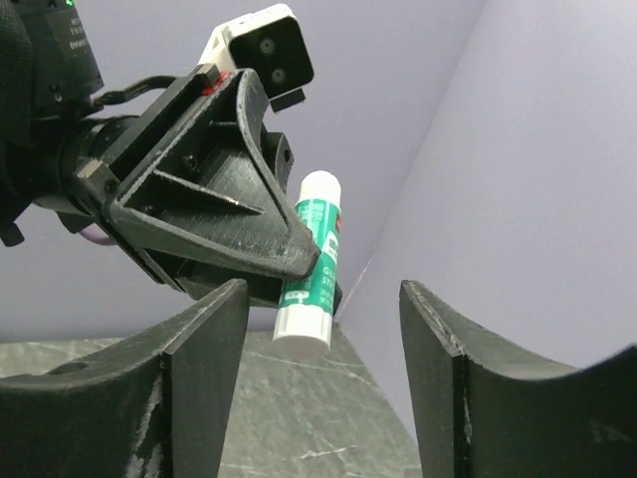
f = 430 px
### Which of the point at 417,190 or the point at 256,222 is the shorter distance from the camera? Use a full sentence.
Comparing the point at 417,190 and the point at 256,222, the smaller distance from the camera belongs to the point at 256,222.

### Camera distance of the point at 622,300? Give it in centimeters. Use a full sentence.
The range from the camera to the point at 622,300 is 50.8 cm.

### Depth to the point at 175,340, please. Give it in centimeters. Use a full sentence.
The range from the camera to the point at 175,340 is 9.3 cm.

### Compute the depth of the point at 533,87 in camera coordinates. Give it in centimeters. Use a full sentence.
The camera is separated from the point at 533,87 by 63.8 cm.

